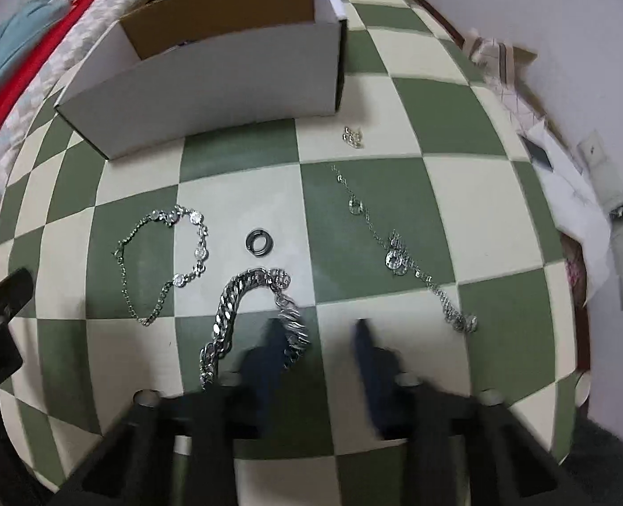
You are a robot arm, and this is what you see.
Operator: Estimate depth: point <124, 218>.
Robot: 0.149 m.
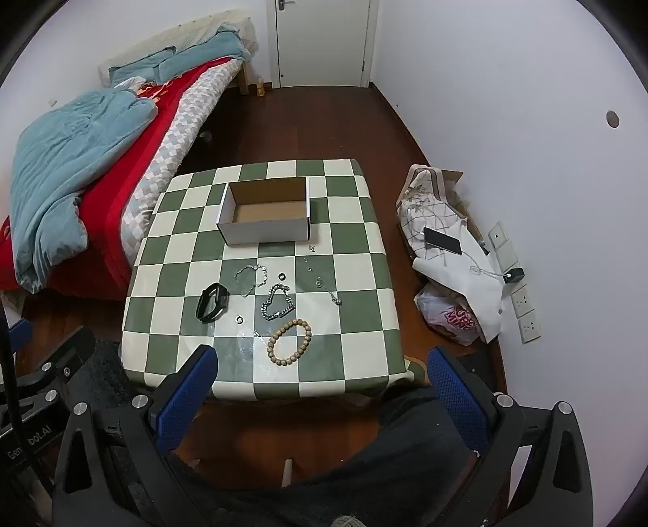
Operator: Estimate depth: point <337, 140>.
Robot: 1.448 m.
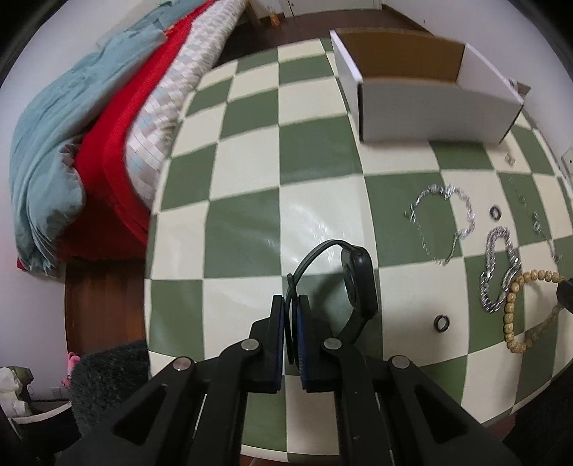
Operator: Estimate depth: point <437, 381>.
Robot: 0.118 m.
